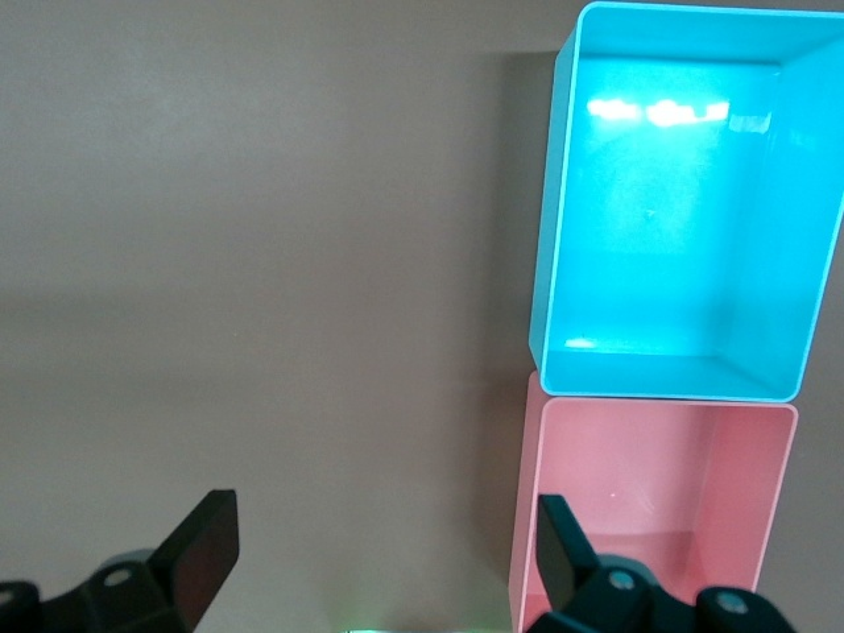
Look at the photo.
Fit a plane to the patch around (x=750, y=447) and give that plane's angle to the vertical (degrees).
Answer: Approx. 5°
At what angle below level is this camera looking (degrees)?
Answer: Approx. 76°
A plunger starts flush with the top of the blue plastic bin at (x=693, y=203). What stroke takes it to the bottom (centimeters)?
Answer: Approx. 9.6 cm
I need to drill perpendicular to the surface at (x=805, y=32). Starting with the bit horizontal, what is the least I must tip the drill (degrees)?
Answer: Approx. 4°
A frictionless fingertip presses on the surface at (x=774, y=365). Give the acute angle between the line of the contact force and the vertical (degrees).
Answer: Approx. 86°
